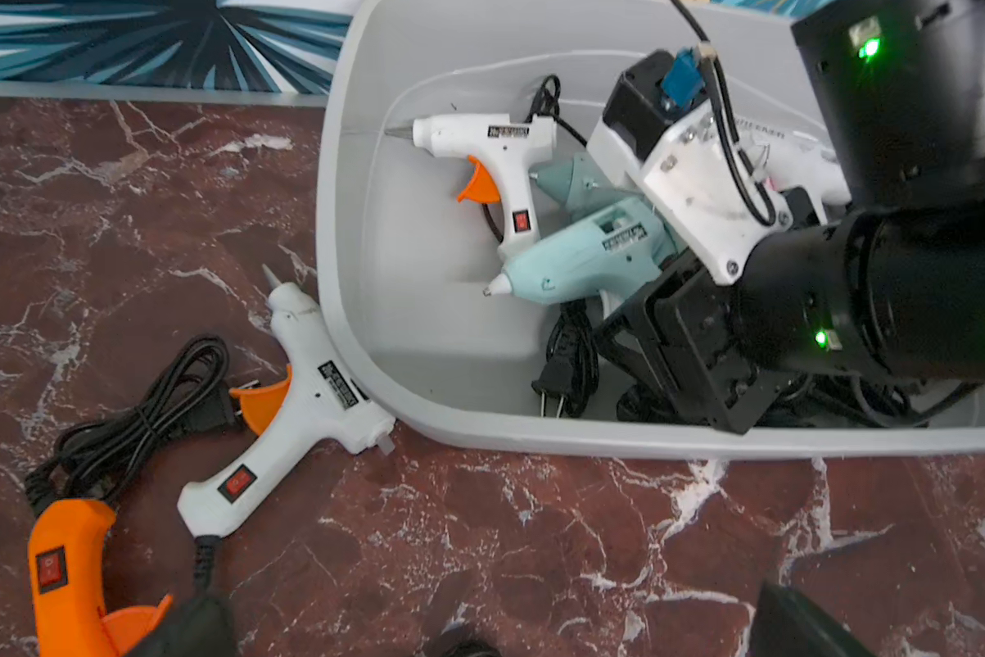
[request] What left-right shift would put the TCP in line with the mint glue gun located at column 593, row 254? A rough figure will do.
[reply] 6 centimeters right
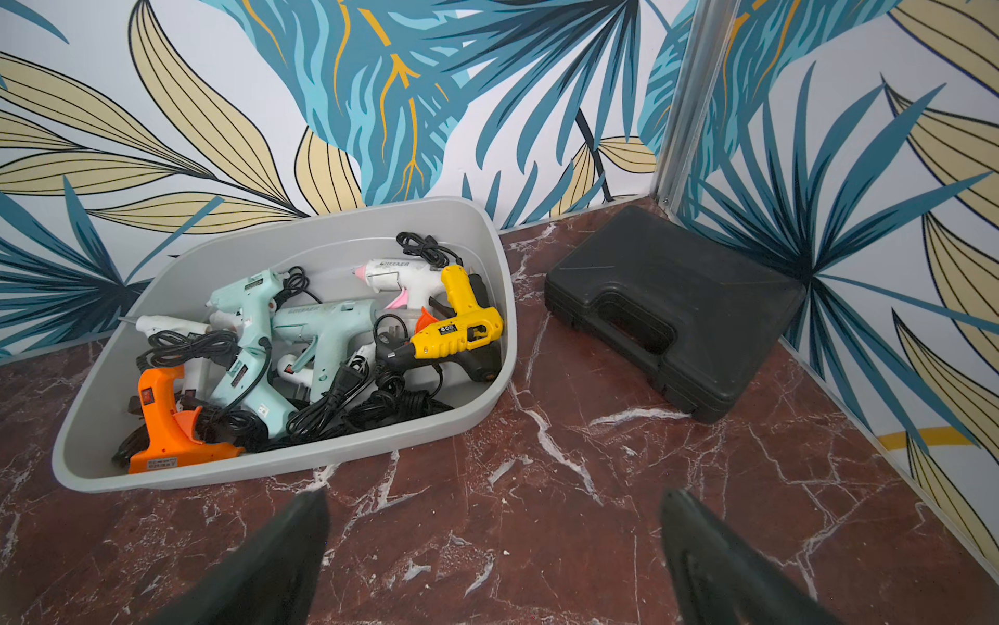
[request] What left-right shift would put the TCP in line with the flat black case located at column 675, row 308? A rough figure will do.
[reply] 20 centimeters right
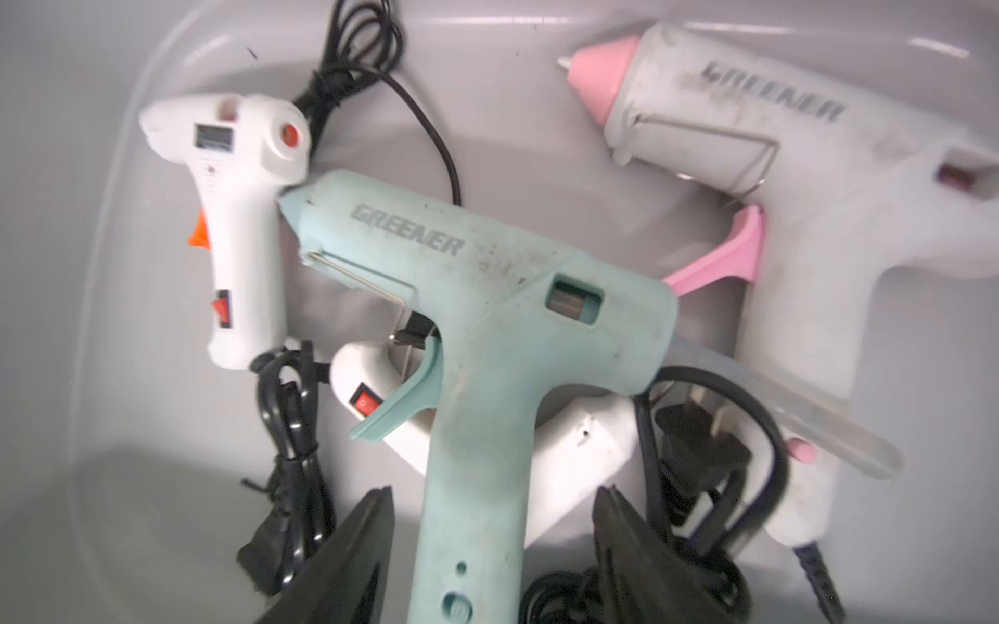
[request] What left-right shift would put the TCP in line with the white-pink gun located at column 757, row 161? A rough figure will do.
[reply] 9 centimeters right
